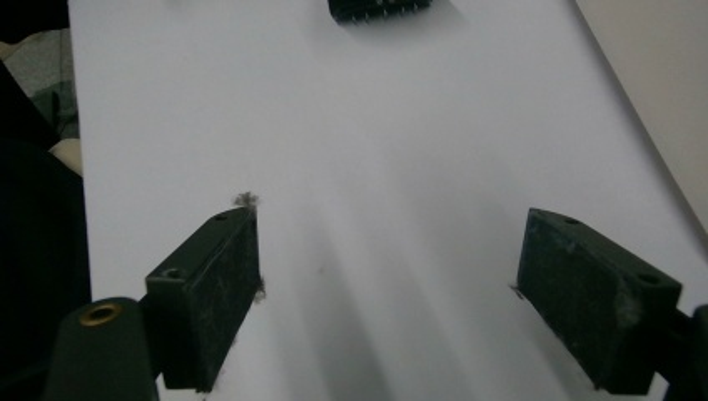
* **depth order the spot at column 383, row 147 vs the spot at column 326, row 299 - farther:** the spot at column 383, row 147
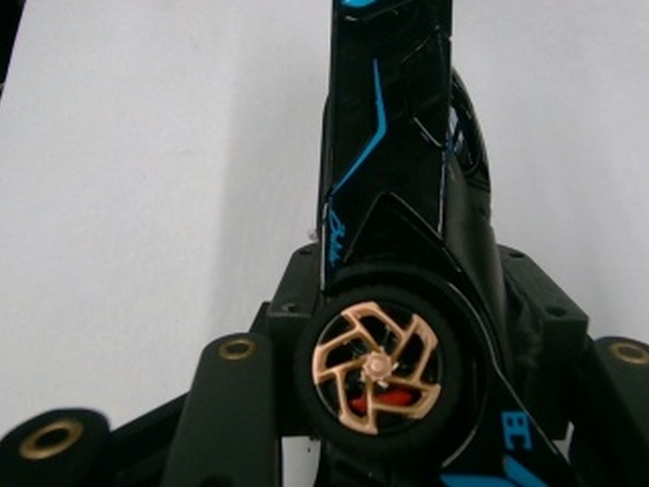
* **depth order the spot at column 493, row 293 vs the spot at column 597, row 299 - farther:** the spot at column 597, row 299
